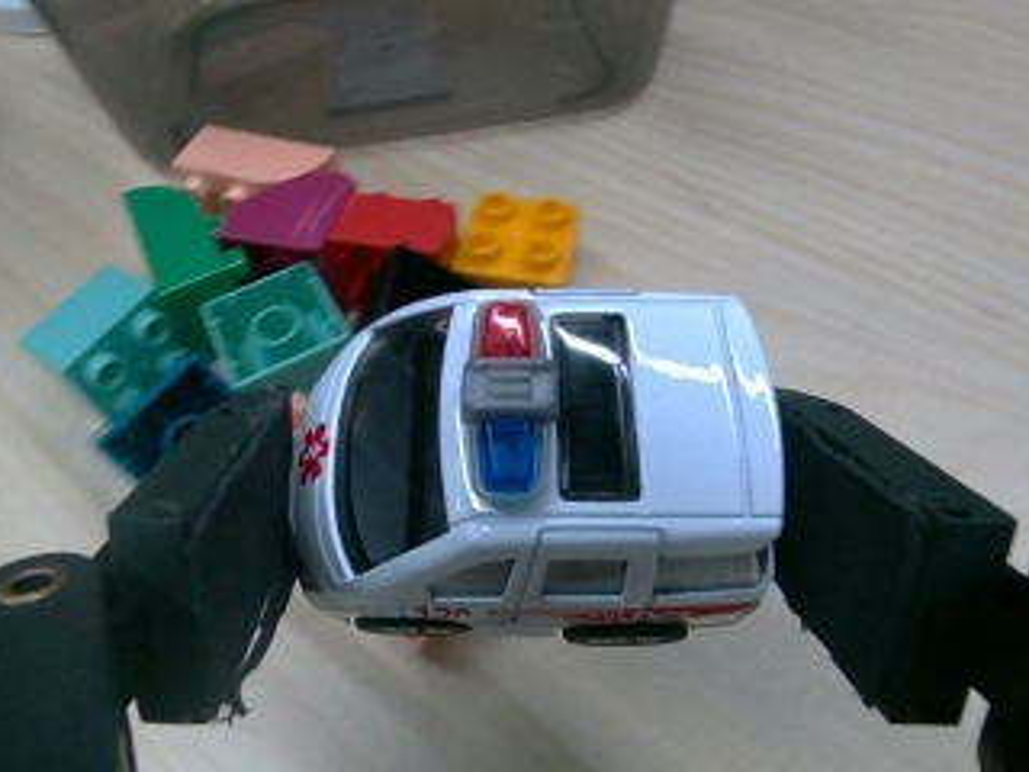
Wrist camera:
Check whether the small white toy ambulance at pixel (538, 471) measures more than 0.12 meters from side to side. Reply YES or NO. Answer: NO.
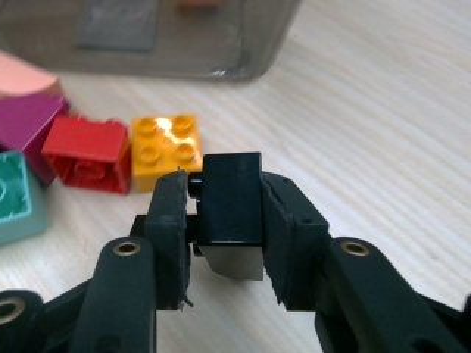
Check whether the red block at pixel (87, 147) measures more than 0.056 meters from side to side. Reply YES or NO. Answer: NO.
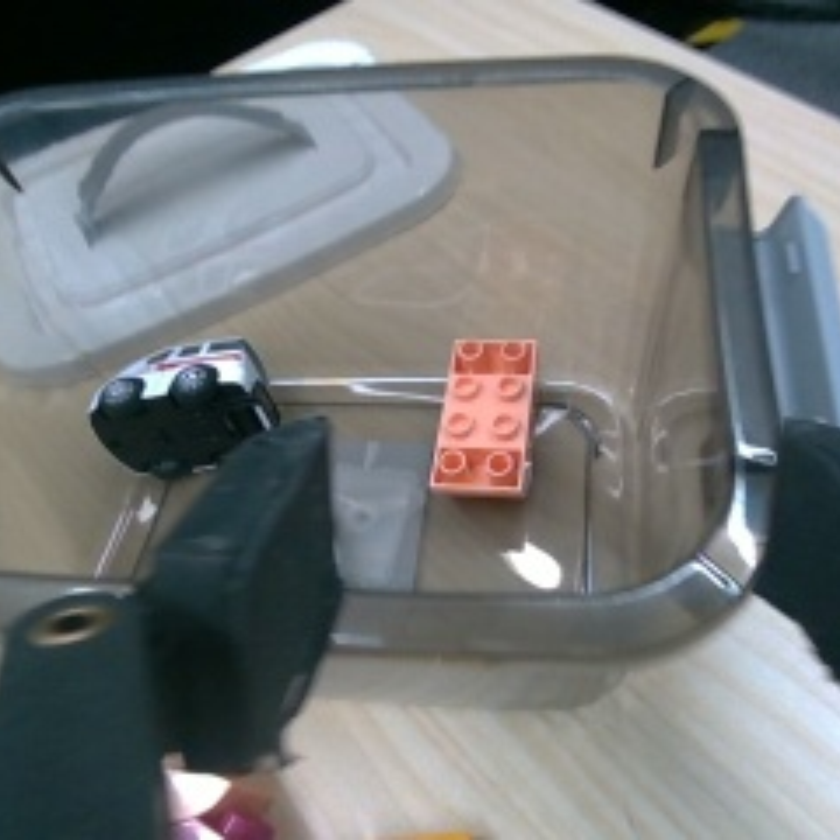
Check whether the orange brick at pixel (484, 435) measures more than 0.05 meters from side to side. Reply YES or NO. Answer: NO.
